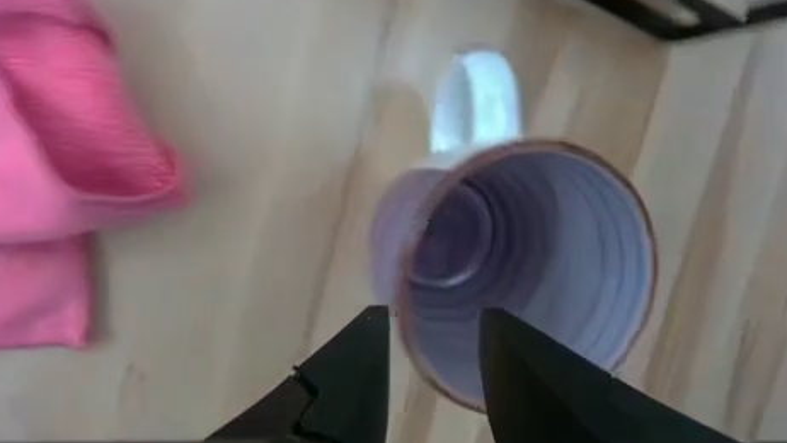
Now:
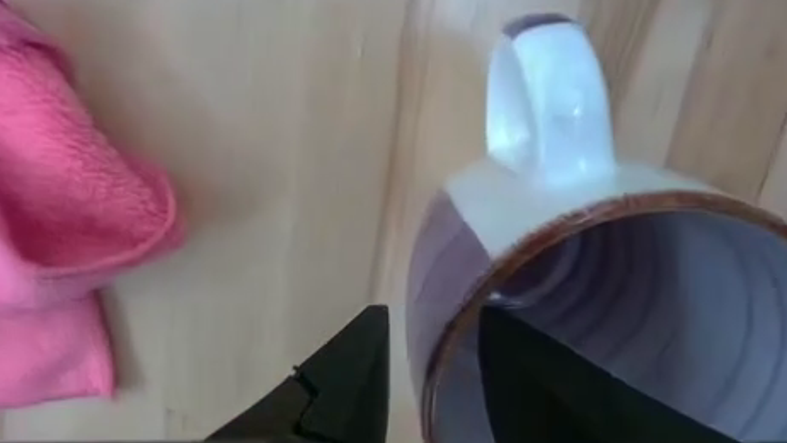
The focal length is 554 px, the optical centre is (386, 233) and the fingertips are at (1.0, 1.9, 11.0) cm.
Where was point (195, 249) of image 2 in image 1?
[182, 218]
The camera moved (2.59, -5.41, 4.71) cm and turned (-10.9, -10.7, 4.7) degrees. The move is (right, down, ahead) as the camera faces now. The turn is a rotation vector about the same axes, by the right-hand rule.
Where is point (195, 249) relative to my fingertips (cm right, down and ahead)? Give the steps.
In image 1: (182, 218)
Lens distortion: small
Corrected for the turn = (182, 218) rotated by (10.9, 10.7, -4.7) degrees = (286, 126)
Parallax in y = 126 − 249 = -123 px
Pixels from centre = 126 − 233 = -107 px
Depth = (focal length × move down − pixels from centre × move ahead) / parallax = (554 × (-5.41) − (-107) × 4.71) / (-123) = (-2997.14 − (-503.97)) / (-123) = -2493.17 / (-123) = 20.3 cm
Right of the camera = (x − centre x) × depth / focal length = (195 − 386) × 20.3 / 554 = -7.0 cm
Down from the camera = (y − centre y) × depth / focal length = (249 − 233) × 20.3 / 554 = 0.6 cm
Offset = (right, down, depth) − fingertips = (-7.0, 0.6, 20.3) − (1.0, 1.9, 11.0) = (-8.0, -1.3, 9.3) cm
Would the fingertips close on that exact spot? no
